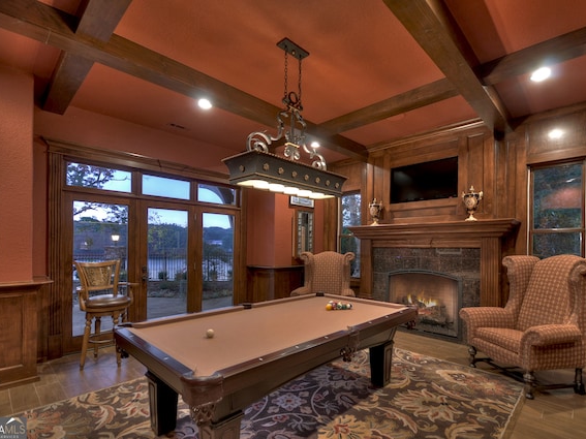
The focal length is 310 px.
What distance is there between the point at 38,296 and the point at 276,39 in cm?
375

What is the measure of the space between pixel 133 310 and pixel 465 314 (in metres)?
4.28

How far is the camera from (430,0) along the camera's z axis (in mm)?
1996

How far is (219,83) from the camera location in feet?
10.4

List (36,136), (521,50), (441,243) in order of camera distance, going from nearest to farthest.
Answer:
(521,50)
(36,136)
(441,243)

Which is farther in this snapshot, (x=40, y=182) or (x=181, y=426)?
(x=40, y=182)

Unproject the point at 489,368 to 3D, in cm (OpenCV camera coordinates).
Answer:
(216, 164, 344)

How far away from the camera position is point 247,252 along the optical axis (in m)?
5.91

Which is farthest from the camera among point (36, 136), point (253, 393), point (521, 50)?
point (36, 136)

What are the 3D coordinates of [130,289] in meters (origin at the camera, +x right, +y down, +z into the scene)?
(-2.12, 0.92, 4.06)

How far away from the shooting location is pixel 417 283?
16.4 feet

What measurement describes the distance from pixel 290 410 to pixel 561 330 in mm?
2485

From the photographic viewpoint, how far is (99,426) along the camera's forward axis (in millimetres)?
2300

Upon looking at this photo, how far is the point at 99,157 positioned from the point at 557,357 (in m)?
5.45

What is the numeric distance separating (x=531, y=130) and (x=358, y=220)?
9.65 feet

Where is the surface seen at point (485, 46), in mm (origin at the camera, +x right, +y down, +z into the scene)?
(1642, -1475, 2674)

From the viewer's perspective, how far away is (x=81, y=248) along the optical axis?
397cm

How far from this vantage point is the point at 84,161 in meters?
3.97

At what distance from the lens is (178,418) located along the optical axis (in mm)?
2418

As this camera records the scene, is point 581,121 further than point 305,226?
No

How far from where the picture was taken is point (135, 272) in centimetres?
441

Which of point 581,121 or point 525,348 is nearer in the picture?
point 525,348

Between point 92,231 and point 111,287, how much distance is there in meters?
0.82
